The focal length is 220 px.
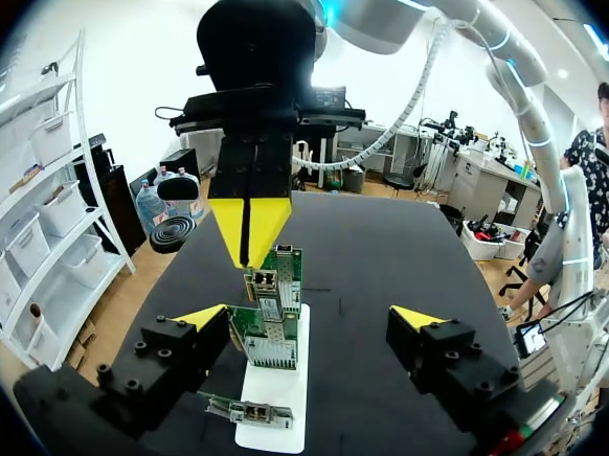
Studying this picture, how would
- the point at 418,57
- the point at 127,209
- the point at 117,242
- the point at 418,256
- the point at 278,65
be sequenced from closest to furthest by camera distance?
the point at 278,65 → the point at 418,256 → the point at 117,242 → the point at 127,209 → the point at 418,57

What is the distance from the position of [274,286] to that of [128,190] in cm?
188.4

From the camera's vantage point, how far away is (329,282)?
0.379m

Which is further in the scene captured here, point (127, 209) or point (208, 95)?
point (127, 209)

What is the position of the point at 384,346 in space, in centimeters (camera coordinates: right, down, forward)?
(11.6, 17.3, 27.3)

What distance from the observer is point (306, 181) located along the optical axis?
99.69 inches

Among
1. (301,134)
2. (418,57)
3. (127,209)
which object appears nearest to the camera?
(301,134)

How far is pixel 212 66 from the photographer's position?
0.325ft

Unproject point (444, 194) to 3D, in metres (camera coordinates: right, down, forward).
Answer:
(1.905, -0.467, 2.548)

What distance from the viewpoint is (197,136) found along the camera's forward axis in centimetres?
258.5

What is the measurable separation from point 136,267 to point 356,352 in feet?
5.879

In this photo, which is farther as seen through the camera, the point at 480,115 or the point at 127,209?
the point at 480,115

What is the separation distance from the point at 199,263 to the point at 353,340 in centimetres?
32.2

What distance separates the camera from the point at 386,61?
209.1 cm

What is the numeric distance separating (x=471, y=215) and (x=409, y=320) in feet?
6.832

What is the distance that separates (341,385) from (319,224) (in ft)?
1.214

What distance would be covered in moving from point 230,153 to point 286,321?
13.5 cm

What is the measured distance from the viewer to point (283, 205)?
0.115m

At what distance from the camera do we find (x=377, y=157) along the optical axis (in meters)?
2.726

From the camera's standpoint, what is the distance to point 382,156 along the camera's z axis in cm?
267.1

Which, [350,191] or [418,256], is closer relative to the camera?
[418,256]

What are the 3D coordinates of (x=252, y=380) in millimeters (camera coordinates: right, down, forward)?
(-67, 195, 227)

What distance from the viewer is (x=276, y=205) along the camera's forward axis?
0.115 m
